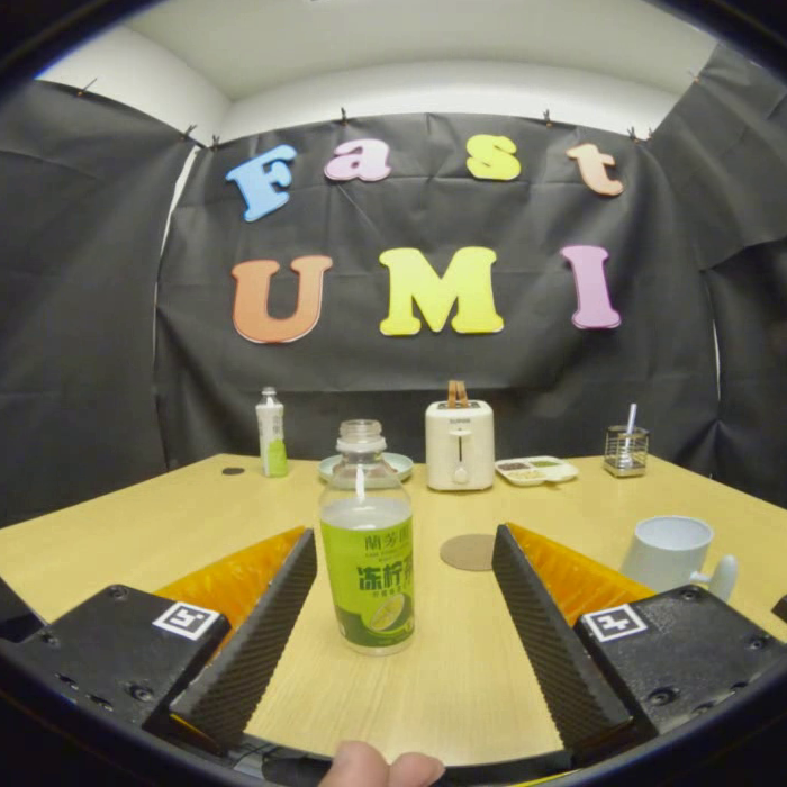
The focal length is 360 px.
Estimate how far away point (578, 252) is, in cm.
94.2
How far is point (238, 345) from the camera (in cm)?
93.3
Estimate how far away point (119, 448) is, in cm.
71.0
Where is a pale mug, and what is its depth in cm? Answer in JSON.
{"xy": [670, 554], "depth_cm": 18.9}
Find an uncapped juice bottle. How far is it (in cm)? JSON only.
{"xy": [365, 540], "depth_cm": 18.6}
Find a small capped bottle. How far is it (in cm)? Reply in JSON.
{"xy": [271, 432], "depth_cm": 68.7}
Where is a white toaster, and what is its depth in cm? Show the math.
Pixel: (458, 446)
Edge pixels: (426, 445), (494, 445)
Size in pixels = 494 - 426 = 68 px
Real size ≈ 11.8 cm
Distance = focal length · real size / size in pixels = 360 · 11.8 / 68 = 62.5 cm
